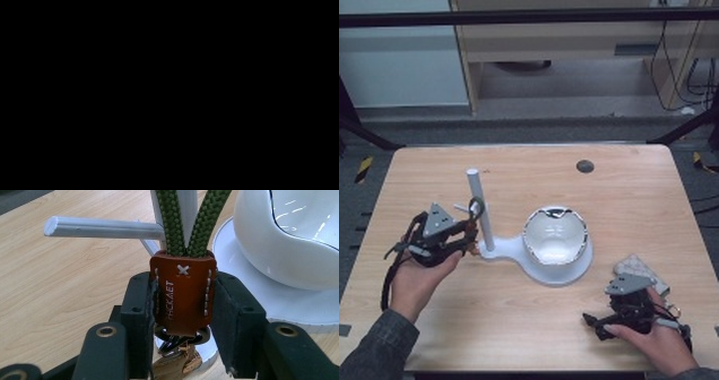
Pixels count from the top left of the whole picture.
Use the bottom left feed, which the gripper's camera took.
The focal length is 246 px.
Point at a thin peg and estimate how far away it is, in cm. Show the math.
Position in the image: (104, 227)
Endpoints: (44, 226), (162, 229)
Apparent size = sqrt((162 - 44)^2 + (229 - 226)^2) = 118 px
Physical size ≈ 4.0 cm
Depth = focal length * physical size / apparent size = 246 * 4.0 / 118 = 8.3 cm
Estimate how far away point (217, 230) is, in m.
0.31
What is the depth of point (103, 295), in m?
0.26
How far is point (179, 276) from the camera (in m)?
0.09
